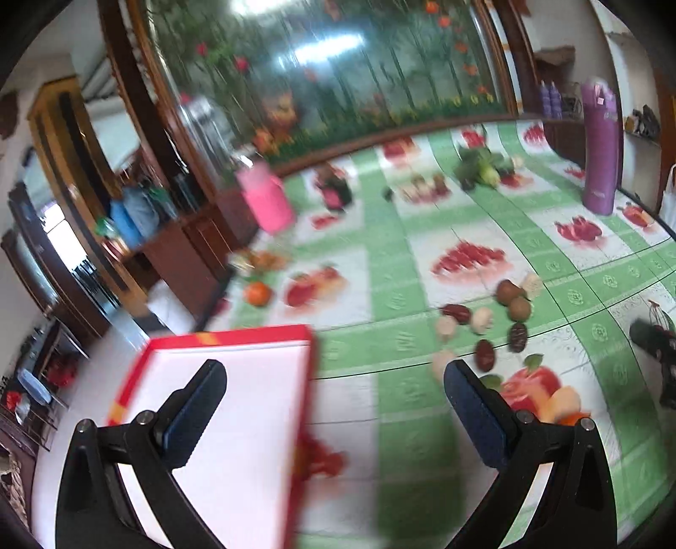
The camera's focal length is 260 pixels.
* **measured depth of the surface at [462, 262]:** 277 mm
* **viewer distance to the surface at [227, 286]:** 419 mm
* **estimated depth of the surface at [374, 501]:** 130 mm
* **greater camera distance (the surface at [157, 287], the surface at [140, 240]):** the surface at [157, 287]
